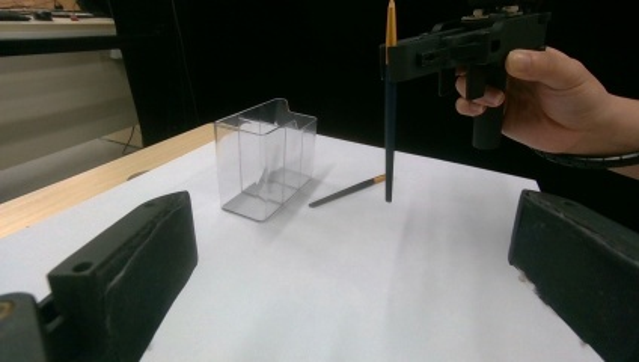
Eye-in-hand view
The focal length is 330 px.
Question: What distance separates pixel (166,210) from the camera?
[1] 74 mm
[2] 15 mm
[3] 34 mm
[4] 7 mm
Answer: [1] 74 mm

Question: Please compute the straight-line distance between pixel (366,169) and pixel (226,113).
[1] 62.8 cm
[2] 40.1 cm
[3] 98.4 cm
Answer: [3] 98.4 cm

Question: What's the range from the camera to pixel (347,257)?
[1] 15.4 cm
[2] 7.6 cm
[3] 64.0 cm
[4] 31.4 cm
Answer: [4] 31.4 cm

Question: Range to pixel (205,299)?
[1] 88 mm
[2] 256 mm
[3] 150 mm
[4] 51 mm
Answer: [2] 256 mm

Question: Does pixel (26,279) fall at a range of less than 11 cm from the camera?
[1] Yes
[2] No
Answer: [2] No

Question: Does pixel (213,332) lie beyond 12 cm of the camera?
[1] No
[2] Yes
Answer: [2] Yes

